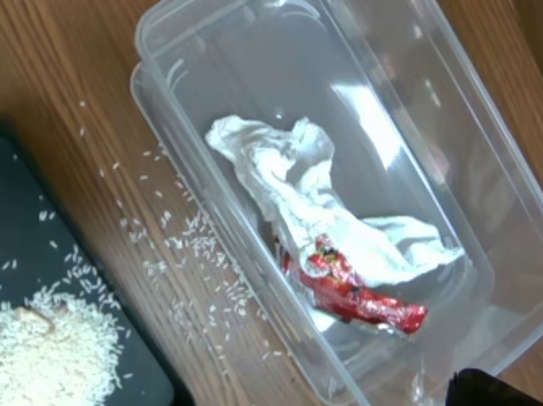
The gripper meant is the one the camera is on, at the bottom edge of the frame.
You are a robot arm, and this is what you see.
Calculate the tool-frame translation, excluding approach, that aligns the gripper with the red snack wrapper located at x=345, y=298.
Right 4.4 in, down 6.6 in.
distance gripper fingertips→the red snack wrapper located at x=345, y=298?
Approximately 12.9 in.
